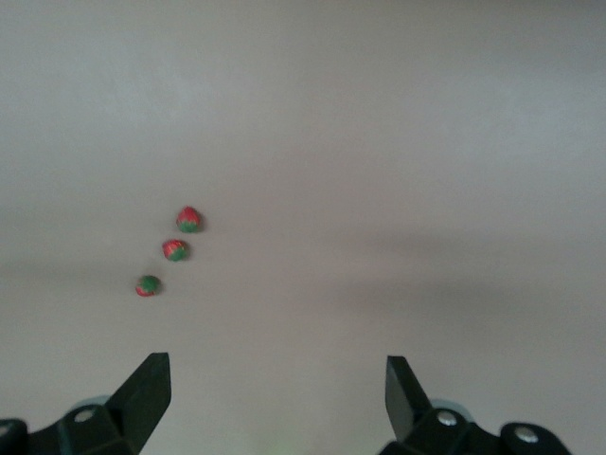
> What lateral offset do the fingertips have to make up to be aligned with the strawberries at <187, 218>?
15.8 centimeters to the left.
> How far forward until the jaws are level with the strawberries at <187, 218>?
38.2 centimeters.
